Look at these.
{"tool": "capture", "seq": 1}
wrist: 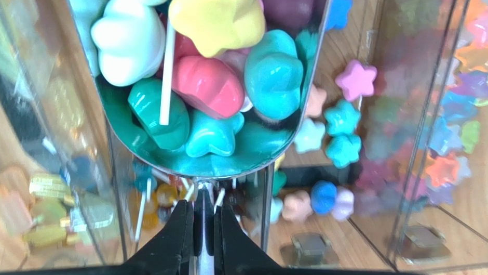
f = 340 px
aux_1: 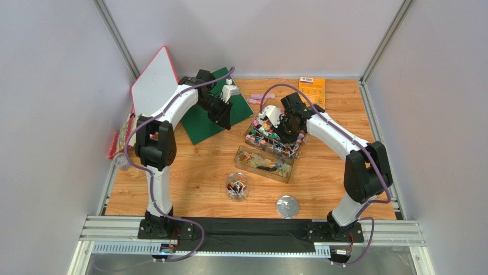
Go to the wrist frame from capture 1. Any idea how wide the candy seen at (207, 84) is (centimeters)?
1.6 centimetres

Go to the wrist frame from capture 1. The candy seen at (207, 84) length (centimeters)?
2.4 centimetres

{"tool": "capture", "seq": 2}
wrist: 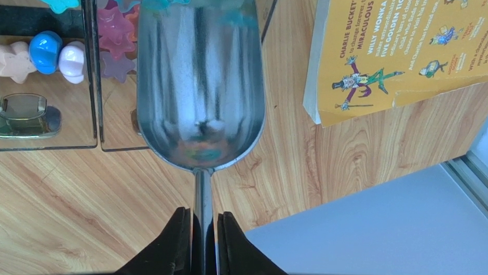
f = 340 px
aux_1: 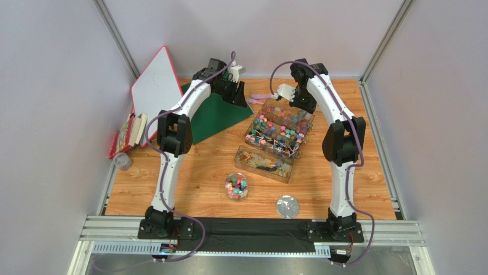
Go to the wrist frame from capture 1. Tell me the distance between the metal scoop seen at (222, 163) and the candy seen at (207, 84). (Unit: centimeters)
2.8 centimetres

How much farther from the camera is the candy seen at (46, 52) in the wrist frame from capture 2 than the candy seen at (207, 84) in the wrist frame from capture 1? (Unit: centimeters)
8.0 centimetres

